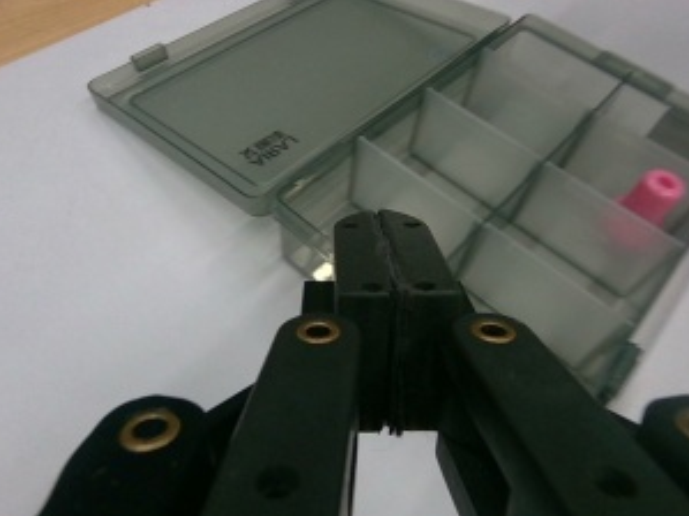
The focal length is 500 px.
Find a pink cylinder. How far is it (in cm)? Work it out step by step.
Location: (650, 192)
Opposite edges: (639, 181), (672, 206)
Size in pixels = √((672 − 639)² + (206 − 181)²) = 41 px
True size ≈ 1.7 cm
Depth = focal length × true size / size in pixels = 500 × 1.7 / 41 = 20.7 cm
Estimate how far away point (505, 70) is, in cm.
25.2
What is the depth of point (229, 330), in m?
0.20
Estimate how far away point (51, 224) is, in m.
0.22
